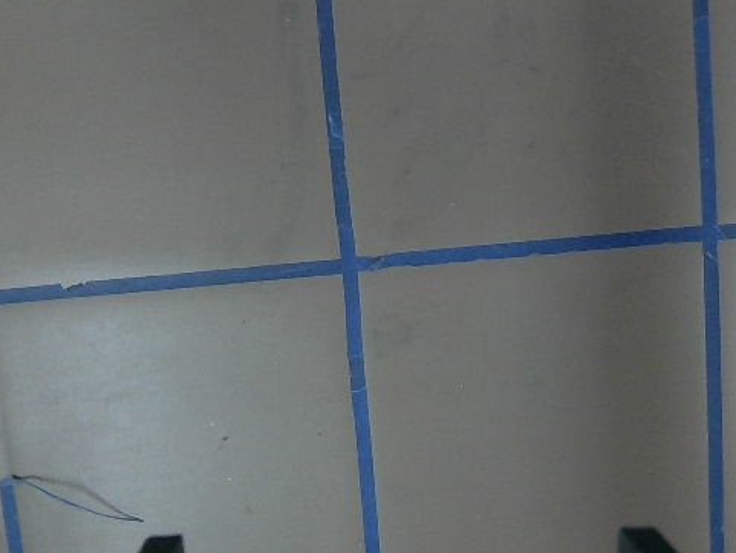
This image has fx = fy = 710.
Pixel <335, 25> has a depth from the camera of 458 millimetres.
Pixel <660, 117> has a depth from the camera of 471 millimetres.
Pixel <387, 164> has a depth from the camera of 468 millimetres.
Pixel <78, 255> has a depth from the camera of 467 millimetres.
